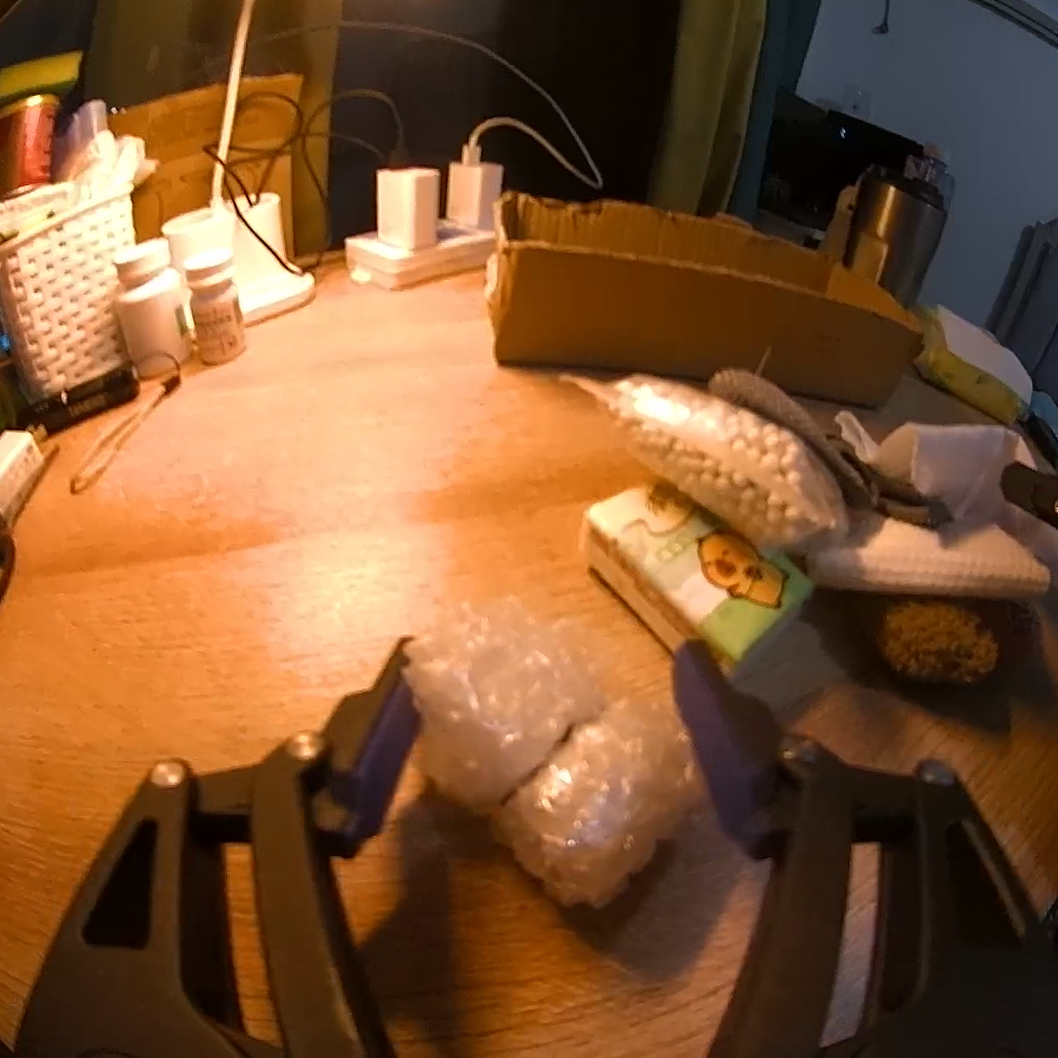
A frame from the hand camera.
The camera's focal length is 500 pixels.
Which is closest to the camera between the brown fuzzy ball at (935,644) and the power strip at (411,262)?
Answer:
The brown fuzzy ball
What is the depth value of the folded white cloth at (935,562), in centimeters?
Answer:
13.4 centimeters
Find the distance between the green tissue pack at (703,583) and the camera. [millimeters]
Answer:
132 millimeters
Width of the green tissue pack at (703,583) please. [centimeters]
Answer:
3.7 centimeters
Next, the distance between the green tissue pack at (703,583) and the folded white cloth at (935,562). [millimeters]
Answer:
91 millimeters
